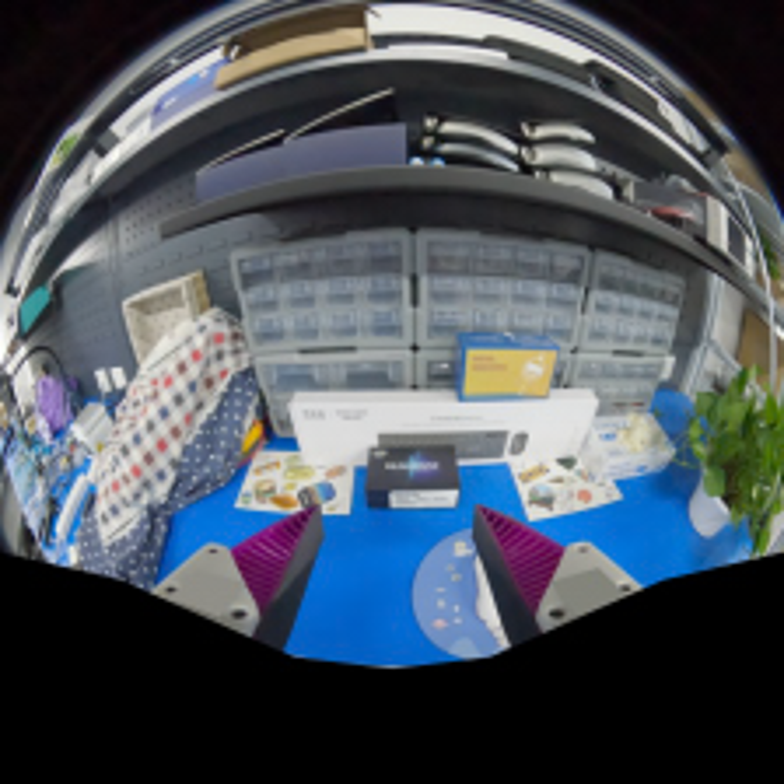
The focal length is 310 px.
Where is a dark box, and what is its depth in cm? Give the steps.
Pixel: (397, 477)
Opposite edges: (369, 476), (456, 476)
Apparent size = 456 - 369 = 87 px
Actual size: about 13.4 cm
Distance from the camera = focal length * actual size / apparent size = 310 * 13.4 / 87 = 47.7 cm
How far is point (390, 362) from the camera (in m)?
0.496
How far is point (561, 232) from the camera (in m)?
0.490
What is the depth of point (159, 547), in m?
0.344
